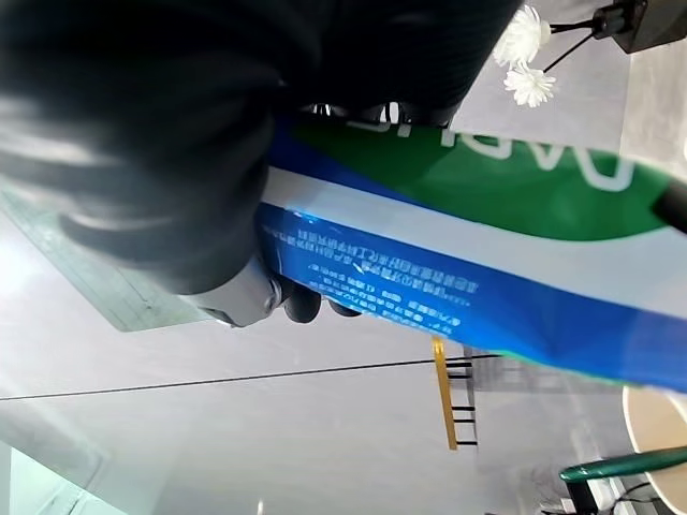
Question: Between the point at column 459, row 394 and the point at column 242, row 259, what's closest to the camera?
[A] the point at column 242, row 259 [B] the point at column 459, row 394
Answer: [A] the point at column 242, row 259

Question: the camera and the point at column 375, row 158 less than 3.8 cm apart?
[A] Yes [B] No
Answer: [B] No

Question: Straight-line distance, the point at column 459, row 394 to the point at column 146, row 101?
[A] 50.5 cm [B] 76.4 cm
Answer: [B] 76.4 cm

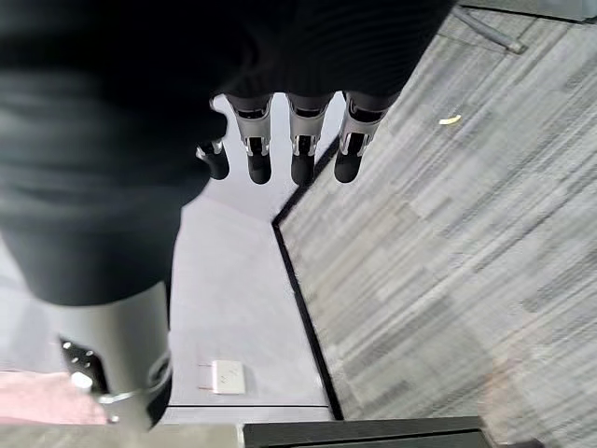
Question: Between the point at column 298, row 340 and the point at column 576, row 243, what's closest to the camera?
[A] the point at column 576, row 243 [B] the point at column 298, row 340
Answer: [A] the point at column 576, row 243

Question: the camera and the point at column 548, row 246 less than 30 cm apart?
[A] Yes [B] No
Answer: [B] No

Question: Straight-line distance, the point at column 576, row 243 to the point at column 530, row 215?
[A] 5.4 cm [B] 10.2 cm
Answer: [B] 10.2 cm

